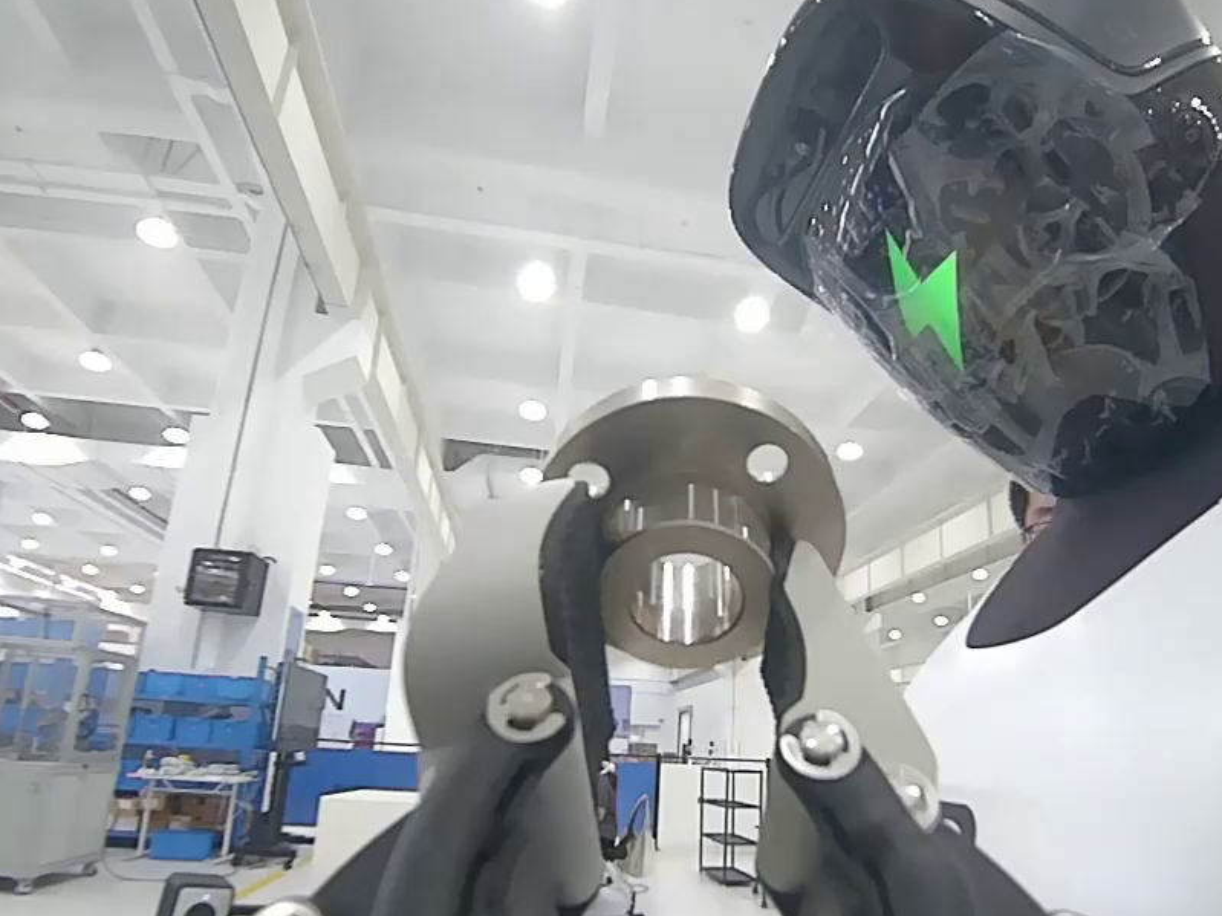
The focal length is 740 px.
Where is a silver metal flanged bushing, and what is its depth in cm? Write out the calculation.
Pixel: (715, 477)
Edge pixels: (614, 549), (831, 469)
Size in the image = sqrt((831 - 614)^2 + (549 - 469)^2) = 231 px
True size: about 3.8 cm
Depth = focal length * true size / size in the image = 740 * 3.8 / 231 = 12.2 cm
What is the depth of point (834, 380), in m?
6.465
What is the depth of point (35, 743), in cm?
472.0
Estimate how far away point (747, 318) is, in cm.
578.2
